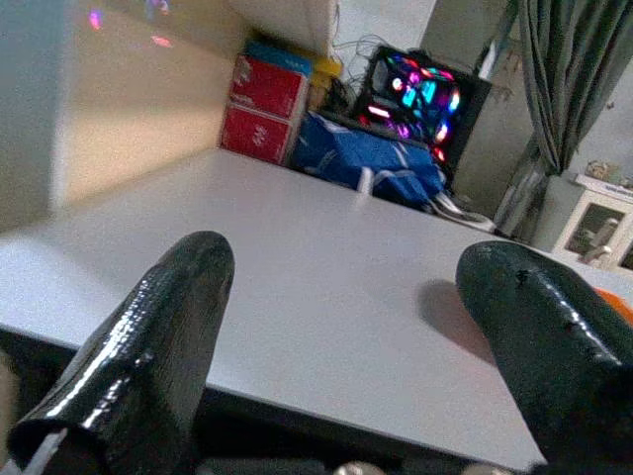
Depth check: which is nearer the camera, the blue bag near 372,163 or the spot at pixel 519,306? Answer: spot at pixel 519,306
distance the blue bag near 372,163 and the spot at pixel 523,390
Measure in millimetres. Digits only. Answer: 827
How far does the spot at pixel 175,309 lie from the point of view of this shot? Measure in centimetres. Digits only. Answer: 6.5
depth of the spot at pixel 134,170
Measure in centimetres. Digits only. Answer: 52.0
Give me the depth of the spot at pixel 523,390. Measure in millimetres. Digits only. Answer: 79
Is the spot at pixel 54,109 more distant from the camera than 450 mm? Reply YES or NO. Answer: NO
